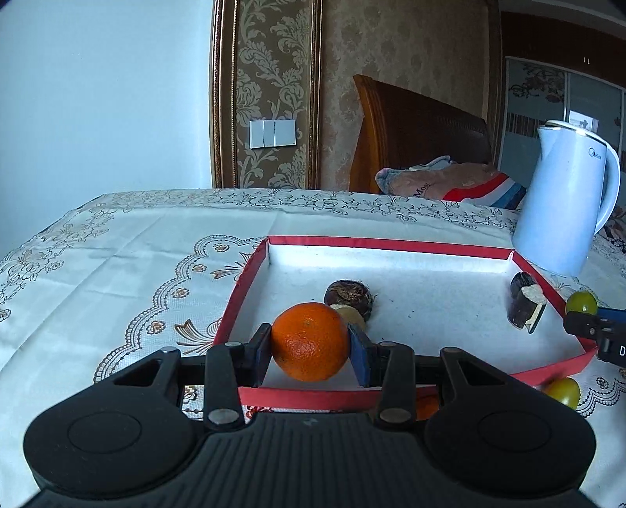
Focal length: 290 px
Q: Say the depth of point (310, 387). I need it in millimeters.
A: 184 millimeters.
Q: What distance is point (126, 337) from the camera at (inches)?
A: 8.3 inches.
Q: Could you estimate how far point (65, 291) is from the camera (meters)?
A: 0.252 meters.
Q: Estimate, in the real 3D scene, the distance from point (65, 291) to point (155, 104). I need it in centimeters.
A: 64.0 centimeters.
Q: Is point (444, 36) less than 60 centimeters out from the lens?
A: Nope.
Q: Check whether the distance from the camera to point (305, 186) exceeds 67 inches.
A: Nope.
